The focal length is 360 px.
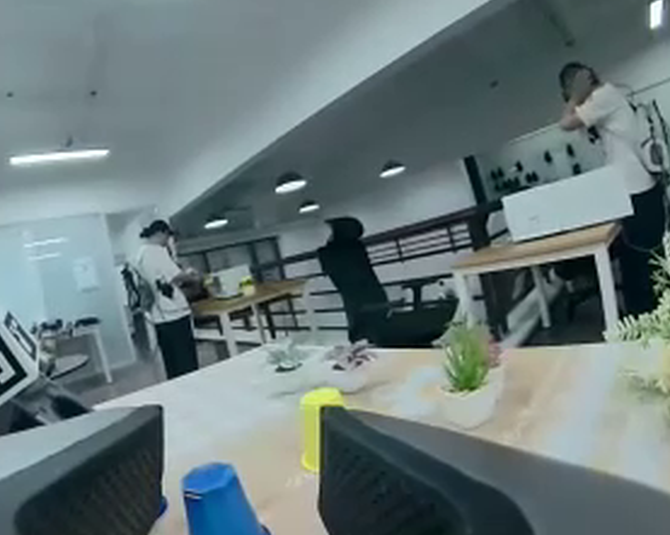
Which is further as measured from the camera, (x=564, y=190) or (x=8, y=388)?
(x=564, y=190)

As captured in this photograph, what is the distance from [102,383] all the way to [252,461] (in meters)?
4.55

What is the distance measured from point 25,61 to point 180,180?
2.73m

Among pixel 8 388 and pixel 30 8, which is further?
pixel 30 8

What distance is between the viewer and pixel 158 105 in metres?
4.46

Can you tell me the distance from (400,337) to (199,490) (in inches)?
75.02

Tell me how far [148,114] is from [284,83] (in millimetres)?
2717

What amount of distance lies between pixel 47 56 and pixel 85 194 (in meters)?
2.23

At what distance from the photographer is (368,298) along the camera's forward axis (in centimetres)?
230.8

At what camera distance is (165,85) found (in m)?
4.05

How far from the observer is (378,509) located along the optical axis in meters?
0.09

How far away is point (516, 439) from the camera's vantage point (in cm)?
37.3

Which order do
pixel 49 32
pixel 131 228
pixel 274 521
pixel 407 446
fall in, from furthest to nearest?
1. pixel 131 228
2. pixel 49 32
3. pixel 274 521
4. pixel 407 446

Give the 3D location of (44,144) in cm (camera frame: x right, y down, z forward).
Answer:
(-392.1, -167.5, 379.7)

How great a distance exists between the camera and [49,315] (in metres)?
3.90

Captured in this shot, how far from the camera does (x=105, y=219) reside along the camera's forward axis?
4.64 meters

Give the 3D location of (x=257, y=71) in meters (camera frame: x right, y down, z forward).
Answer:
(-0.727, -2.021, 3.385)

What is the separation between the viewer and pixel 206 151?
434.5cm

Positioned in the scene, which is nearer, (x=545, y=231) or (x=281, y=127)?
(x=545, y=231)

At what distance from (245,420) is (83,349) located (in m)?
4.50

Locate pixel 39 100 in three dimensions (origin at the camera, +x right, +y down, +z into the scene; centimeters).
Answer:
(-352.8, -204.1, 322.4)

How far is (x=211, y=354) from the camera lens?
4275 mm

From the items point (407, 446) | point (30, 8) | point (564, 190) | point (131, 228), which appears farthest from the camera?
point (131, 228)
